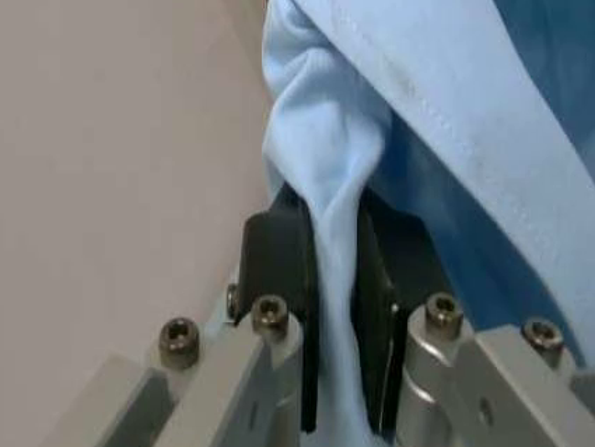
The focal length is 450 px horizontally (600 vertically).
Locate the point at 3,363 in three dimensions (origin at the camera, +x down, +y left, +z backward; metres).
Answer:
(0.098, 0.276, -0.413)

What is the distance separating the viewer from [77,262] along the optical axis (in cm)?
48.0

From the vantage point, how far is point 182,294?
0.590m

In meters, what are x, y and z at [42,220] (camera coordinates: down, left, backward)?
(-0.002, 0.263, -0.456)

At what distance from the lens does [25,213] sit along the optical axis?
0.445 metres

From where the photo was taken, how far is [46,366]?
1.454 ft

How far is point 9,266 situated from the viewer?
0.426m

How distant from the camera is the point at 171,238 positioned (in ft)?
1.933

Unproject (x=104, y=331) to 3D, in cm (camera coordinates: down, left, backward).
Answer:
(9.0, 21.5, -49.7)

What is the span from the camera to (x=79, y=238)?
485 millimetres

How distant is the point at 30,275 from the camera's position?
1.444 feet

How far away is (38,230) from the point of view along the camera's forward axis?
452 mm
